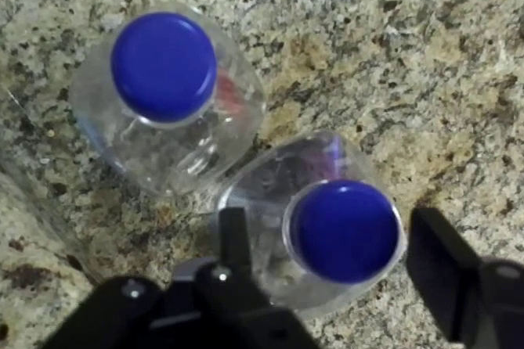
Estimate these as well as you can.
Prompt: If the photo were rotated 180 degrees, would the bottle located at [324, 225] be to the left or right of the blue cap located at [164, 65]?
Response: left

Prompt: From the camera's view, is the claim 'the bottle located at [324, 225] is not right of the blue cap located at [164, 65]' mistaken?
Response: yes

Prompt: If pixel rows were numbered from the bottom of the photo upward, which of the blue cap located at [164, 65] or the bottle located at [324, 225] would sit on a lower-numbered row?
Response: the bottle

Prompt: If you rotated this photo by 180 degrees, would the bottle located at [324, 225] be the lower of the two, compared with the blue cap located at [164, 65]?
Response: no

